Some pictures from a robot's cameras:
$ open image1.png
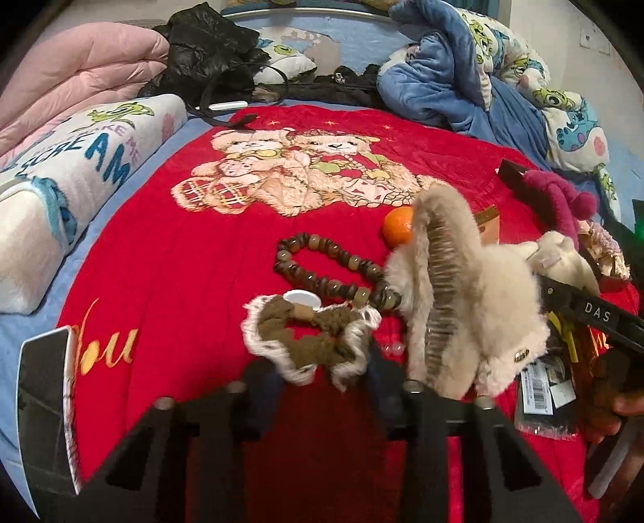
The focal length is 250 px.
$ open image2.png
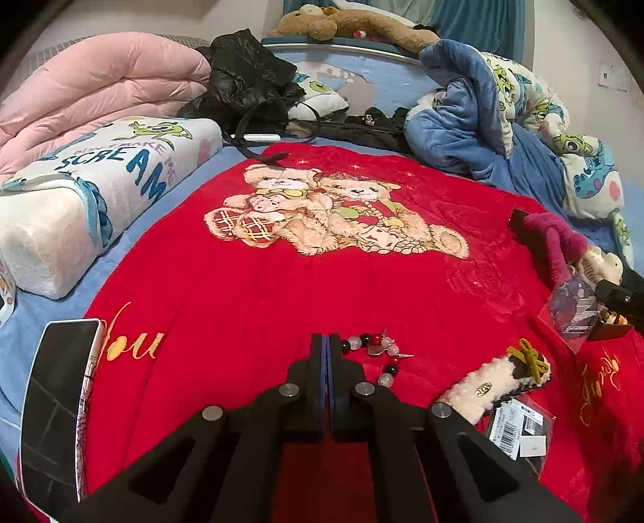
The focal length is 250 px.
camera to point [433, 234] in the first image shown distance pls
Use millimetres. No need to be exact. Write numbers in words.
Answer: One hundred fifteen millimetres
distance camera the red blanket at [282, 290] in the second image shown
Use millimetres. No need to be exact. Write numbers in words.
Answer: One hundred ninety-three millimetres
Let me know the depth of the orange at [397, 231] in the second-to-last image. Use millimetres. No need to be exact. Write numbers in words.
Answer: One hundred seventy-one millimetres
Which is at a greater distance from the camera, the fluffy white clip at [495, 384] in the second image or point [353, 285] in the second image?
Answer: Point [353, 285] in the second image
